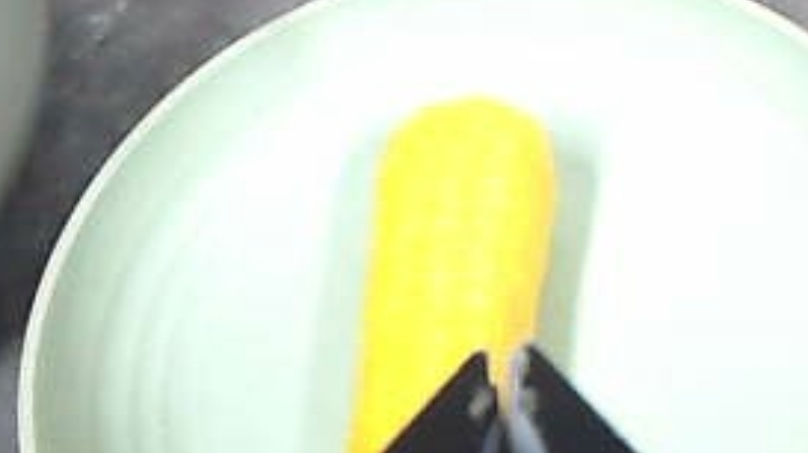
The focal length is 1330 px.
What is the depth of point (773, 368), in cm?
28.9
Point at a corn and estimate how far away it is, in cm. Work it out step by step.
Location: (460, 267)
Opposite edges: (361, 284), (540, 307)
Size in pixels = sqrt((540 - 361)**2 + (307 - 284)**2) = 180 px
Physical size ~ 3.8 cm
Depth = focal length * physical size / size in pixels = 1330 * 3.8 / 180 = 28.1 cm
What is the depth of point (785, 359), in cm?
29.0
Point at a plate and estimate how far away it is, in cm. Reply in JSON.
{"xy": [779, 217], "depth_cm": 31.0}
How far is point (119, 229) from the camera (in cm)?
31.7
